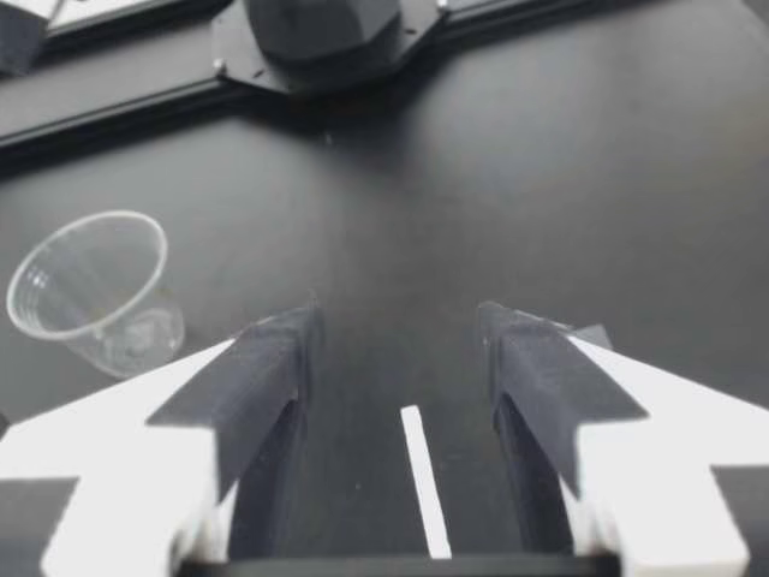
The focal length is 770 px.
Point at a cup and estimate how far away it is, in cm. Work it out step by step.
Location: (89, 296)
Edges: (75, 222), (107, 373)
Span in pixels = sqrt((107 - 75)^2 + (373 - 222)^2) = 154 px
Actual span ≈ 9.2 cm
Depth = focal length * actual span / span in pixels = 770 * 9.2 / 154 = 46.0 cm
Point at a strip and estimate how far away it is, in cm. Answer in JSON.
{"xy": [422, 494], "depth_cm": 37.5}
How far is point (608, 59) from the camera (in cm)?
55.9
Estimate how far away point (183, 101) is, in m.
0.607
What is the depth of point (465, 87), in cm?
57.0
